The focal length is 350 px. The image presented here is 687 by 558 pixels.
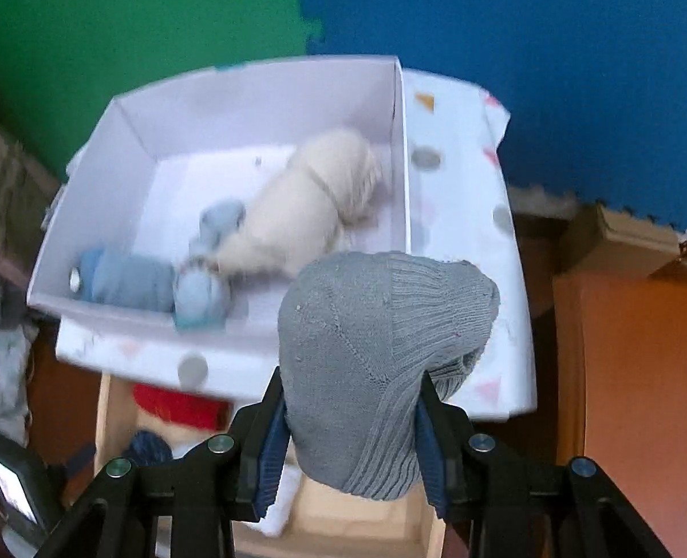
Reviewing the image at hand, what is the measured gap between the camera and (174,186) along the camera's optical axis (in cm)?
37.1

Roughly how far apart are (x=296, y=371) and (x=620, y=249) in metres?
0.768

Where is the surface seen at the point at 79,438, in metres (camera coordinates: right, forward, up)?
(-0.720, 0.676, -0.431)

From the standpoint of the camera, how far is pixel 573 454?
0.640ft

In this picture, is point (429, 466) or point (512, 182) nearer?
point (429, 466)

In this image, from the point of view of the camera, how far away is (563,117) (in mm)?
431

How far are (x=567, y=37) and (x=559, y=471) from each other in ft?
1.686

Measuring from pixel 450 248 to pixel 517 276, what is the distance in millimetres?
65

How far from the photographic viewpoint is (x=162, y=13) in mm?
340

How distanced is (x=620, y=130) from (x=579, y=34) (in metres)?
0.210

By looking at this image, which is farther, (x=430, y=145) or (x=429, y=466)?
(x=430, y=145)

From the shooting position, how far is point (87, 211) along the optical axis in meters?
0.279

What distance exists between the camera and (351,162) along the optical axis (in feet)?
0.843

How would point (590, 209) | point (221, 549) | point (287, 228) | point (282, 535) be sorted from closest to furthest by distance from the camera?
1. point (221, 549)
2. point (287, 228)
3. point (282, 535)
4. point (590, 209)

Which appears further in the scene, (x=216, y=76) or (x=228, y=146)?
(x=228, y=146)

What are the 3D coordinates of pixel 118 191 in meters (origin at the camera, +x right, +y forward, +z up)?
(-0.253, 0.327, 0.099)

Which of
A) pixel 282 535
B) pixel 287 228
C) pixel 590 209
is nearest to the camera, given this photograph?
pixel 287 228

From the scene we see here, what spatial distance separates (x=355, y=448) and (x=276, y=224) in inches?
7.00

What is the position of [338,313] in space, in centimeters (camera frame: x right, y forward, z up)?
(-0.1, 9.2, -0.9)

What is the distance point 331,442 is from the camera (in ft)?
0.317

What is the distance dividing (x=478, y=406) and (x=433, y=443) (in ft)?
0.629

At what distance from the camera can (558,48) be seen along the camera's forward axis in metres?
0.333

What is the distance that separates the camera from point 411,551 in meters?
0.286
